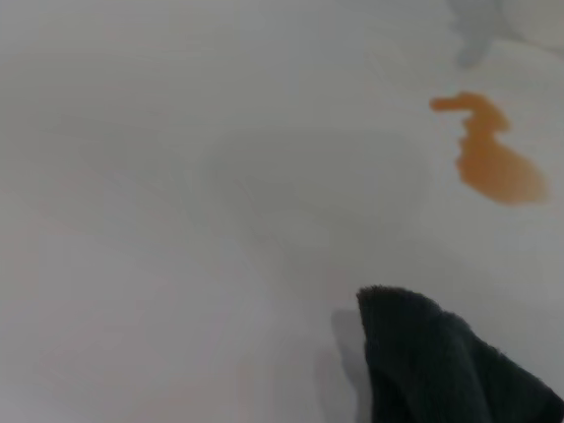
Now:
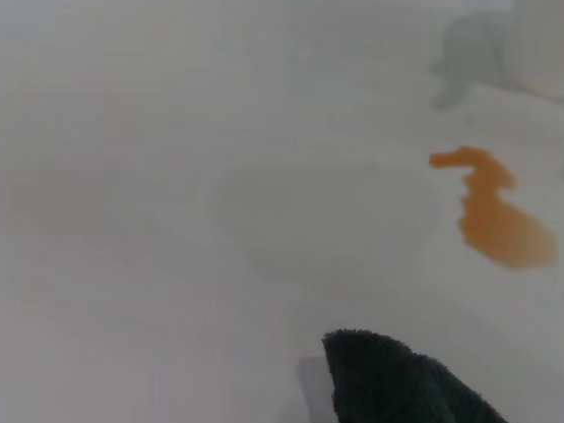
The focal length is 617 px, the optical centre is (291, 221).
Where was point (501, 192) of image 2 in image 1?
[497, 135]
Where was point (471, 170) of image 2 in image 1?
[469, 113]
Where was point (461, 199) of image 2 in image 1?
[460, 141]
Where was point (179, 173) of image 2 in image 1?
[191, 112]
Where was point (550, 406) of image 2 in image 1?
[536, 326]
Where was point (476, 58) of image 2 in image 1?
[476, 8]
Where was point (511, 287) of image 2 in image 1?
[504, 221]
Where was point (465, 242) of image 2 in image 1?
[462, 180]
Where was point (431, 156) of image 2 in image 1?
[431, 99]
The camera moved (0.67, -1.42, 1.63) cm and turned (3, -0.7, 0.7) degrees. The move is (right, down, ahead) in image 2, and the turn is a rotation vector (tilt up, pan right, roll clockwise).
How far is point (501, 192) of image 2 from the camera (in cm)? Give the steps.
Match in image 1: (497, 135)
Lens distortion: small
With the camera's turn undone = (497, 135) rotated by (-3, 0.7, -0.7) degrees = (503, 165)
Parallax in y = 165 − 192 = -27 px
Pixels from centre = 165 − 221 = -56 px
Depth = (focal length × move down − pixels from centre × move ahead) / parallax = (617 × (-1.42) − (-56) × 1.63) / (-27) = (-876.14 − (-91.28)) / (-27) = -784.86 / (-27) = 29.1 cm
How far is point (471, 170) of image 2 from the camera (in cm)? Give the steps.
Match in image 1: (469, 113)
Lens distortion: small
With the camera's turn undone = (469, 113) rotated by (-3, 0.7, -0.7) degrees = (475, 144)
Parallax in y = 144 − 170 = -26 px
Pixels from centre = 144 − 221 = -77 px
Depth = (focal length × move down − pixels from centre × move ahead) / parallax = (617 × (-1.42) − (-77) × 1.63) / (-26) = (-876.14 − (-125.51)) / (-26) = -750.63 / (-26) = 28.9 cm
